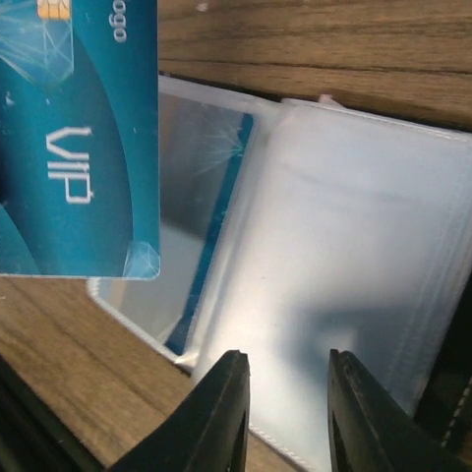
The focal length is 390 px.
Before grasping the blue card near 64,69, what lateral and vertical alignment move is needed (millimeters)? 60 mm to the left, 69 mm up
